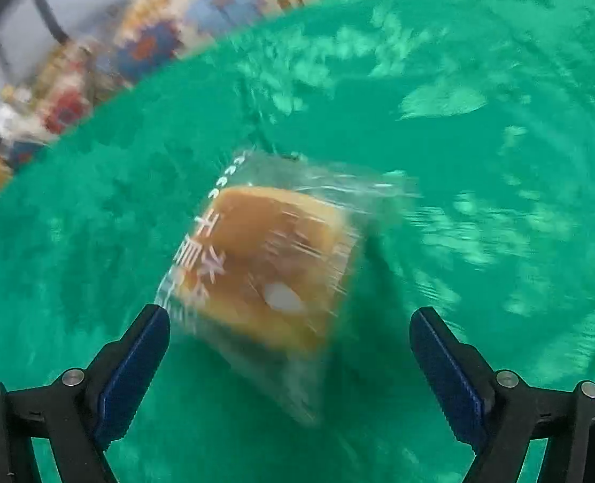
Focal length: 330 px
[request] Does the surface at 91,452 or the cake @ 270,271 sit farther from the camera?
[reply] the cake @ 270,271
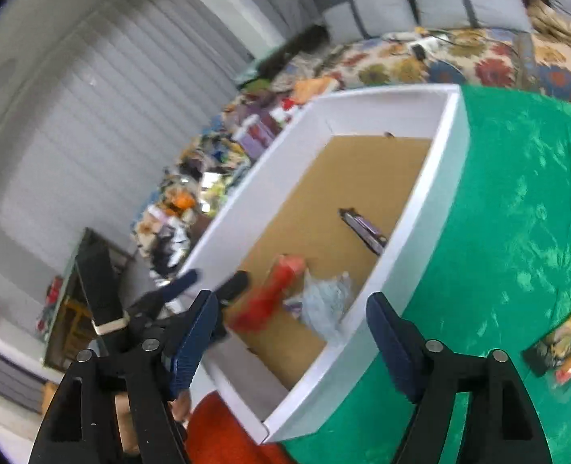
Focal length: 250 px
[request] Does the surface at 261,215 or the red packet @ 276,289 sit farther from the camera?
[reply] the surface at 261,215
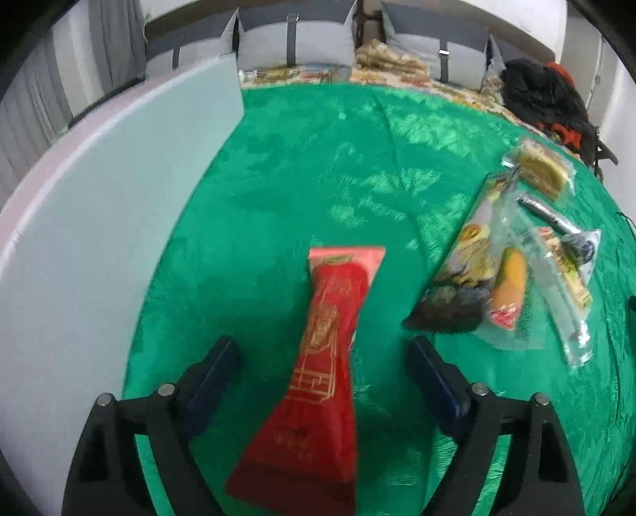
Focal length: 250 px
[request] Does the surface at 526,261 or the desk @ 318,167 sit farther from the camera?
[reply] the desk @ 318,167
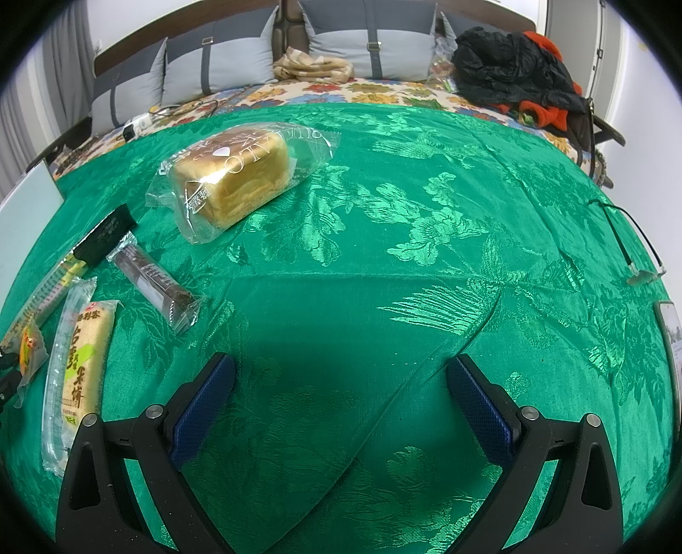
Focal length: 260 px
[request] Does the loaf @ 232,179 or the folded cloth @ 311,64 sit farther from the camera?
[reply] the folded cloth
